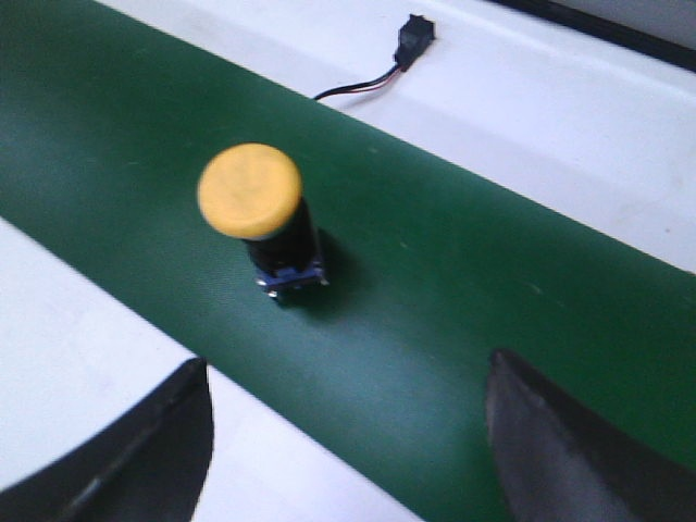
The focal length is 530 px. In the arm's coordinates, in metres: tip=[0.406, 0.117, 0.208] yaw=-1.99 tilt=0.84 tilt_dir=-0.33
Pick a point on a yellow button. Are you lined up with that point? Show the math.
Yellow button: at (250, 185)
Going straight down, the gripper lands at: (390, 456)
Error right in the picture ≈ -0.032 m
Error up in the picture ≈ 0.067 m
Picture right, in the arm's axes = (cos(yaw), sin(yaw)) = (cos(-1.99), sin(-1.99)) = (-0.407, -0.913)
Picture up, in the arm's axes = (-sin(yaw), cos(yaw)) = (0.913, -0.407)
Move = error right · picture right + error up · picture up = -0.032 · (-0.407, -0.913) + 0.067 · (0.913, -0.407) = (0.074, 0.002) m
Target = tip + move = (0.406, 0.117) + (0.074, 0.002) = (0.480, 0.119) m
Length of the move = √(0.074² + 0.002²) = 0.074 m
Lined up (within 0.02 m)? 0.074 ≥ 0.02, so no
